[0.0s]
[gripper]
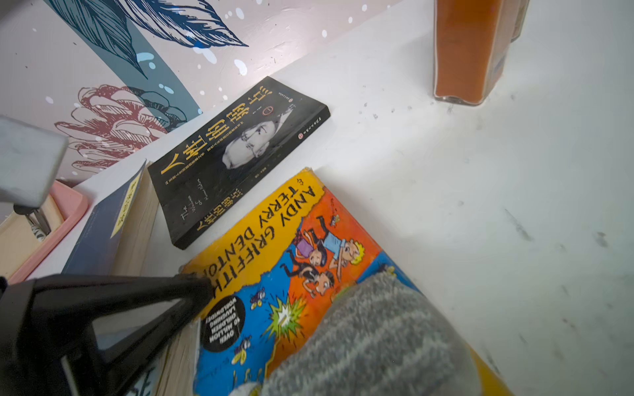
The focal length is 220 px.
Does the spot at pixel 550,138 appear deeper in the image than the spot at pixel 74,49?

No

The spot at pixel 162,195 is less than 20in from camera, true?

Yes

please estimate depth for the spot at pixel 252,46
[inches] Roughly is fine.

About 15in.

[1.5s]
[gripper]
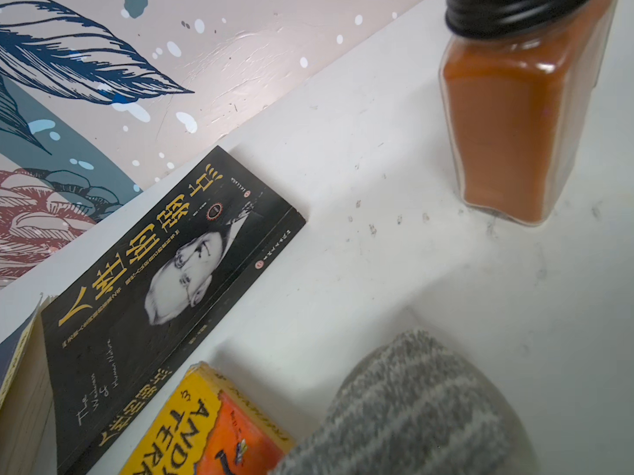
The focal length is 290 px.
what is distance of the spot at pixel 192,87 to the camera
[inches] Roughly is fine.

14in, roughly.

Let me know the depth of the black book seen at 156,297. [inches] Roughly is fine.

About 8in from the camera.

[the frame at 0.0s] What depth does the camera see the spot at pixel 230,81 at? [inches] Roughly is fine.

Roughly 16in.

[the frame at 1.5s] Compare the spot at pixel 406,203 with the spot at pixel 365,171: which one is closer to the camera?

The spot at pixel 406,203, I think.

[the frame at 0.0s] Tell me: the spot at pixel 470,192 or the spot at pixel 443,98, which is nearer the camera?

The spot at pixel 470,192 is nearer the lens.

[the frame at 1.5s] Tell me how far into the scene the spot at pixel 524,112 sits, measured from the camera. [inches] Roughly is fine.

I'd estimate 3in.

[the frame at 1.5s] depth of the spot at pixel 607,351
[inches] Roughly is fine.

It's about 4in away.

